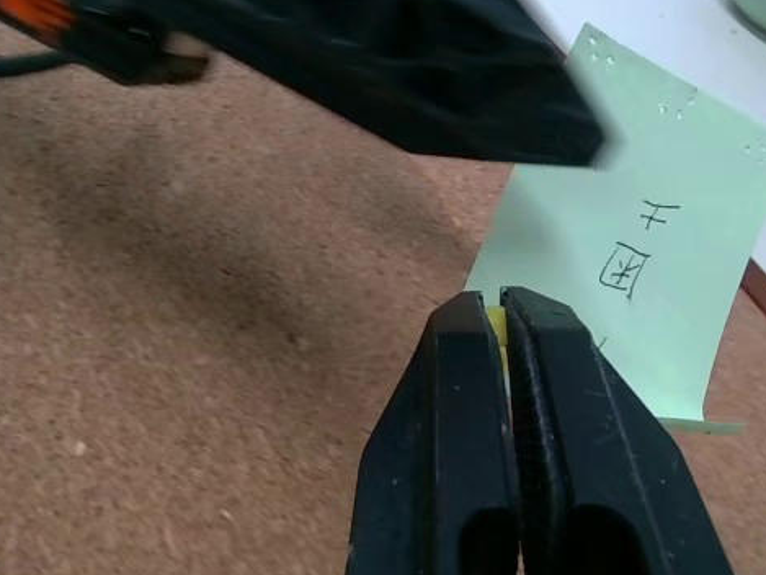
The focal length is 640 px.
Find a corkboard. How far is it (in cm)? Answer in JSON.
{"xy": [195, 276], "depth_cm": 17.6}
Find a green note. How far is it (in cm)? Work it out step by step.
Position in the image: (641, 240)
Opposite edges: (516, 169), (740, 277)
Span in pixels = sqrt((740 - 516)**2 + (277 - 169)**2) = 249 px
Physical span ~ 5.2 cm
Distance from the camera = focal length * physical span / span in pixels = 640 * 5.2 / 249 = 13.4 cm
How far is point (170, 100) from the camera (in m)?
0.218
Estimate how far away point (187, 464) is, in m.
0.144
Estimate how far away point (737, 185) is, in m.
0.132
